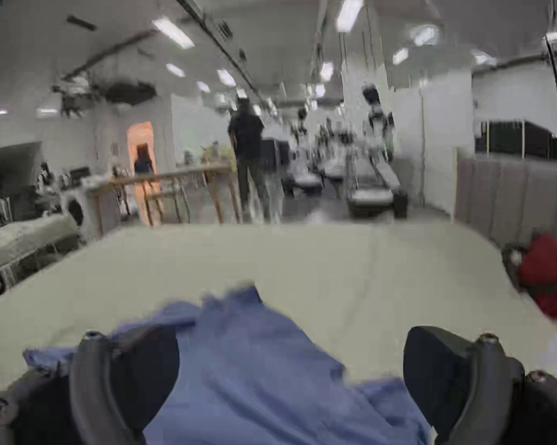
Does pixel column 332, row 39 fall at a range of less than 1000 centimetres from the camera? Yes
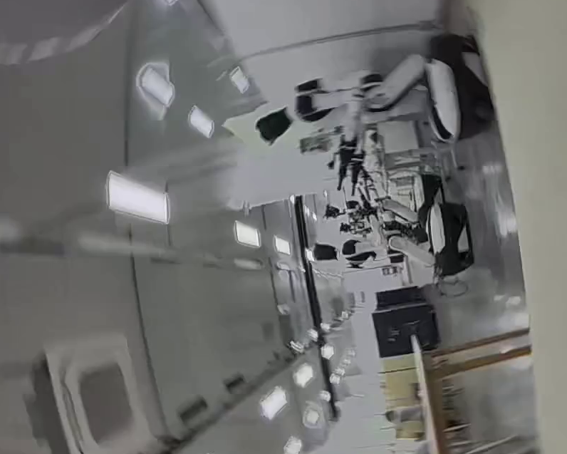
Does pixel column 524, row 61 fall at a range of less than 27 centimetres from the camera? No
